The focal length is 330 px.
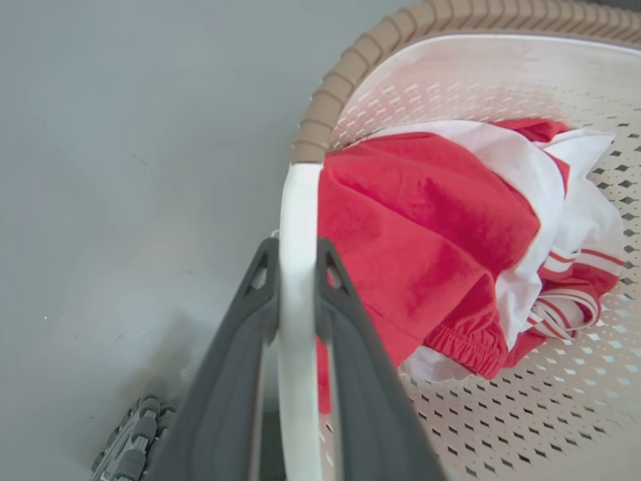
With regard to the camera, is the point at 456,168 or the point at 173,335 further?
the point at 173,335

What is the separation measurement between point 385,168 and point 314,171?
8.6 cm

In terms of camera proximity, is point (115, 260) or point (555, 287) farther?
point (555, 287)

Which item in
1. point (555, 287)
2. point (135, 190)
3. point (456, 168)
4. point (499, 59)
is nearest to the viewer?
point (499, 59)

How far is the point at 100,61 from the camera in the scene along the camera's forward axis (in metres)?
0.191

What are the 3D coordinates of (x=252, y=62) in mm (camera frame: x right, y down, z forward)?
(-48, -126, 220)

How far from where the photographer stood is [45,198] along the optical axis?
0.191m

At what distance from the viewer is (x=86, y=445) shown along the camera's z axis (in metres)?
0.216

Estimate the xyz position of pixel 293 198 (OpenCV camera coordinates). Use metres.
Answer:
(-0.007, -0.012, 0.089)

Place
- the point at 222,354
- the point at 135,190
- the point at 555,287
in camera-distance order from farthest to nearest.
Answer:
the point at 555,287 → the point at 135,190 → the point at 222,354

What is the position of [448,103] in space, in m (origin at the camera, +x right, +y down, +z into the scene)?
(0.066, -0.071, 0.174)

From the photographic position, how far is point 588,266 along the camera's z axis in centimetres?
24.7

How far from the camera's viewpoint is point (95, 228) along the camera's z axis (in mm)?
202

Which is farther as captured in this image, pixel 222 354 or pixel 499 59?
pixel 499 59

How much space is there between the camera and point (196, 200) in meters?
0.220

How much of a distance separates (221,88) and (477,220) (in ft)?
0.595

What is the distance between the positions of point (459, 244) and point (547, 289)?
0.111m

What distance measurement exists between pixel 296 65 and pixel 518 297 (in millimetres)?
215

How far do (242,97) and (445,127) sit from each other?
13.4 cm

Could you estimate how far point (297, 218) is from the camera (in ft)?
0.288

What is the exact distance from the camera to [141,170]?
0.207m

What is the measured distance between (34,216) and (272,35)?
204mm

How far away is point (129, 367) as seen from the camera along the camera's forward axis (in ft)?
0.721
